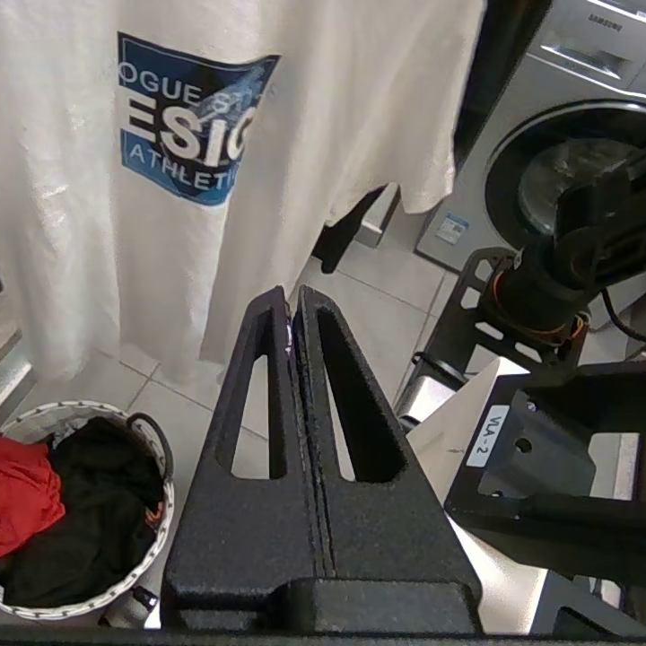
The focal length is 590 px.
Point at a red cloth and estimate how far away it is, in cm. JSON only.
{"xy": [12, 496], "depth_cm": 95.3}
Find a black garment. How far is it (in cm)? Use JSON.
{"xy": [80, 554], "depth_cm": 96.1}
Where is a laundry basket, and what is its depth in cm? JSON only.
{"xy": [56, 418], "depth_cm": 108.5}
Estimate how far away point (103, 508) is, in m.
1.01
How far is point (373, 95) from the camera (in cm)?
53.5
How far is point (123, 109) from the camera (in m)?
0.51
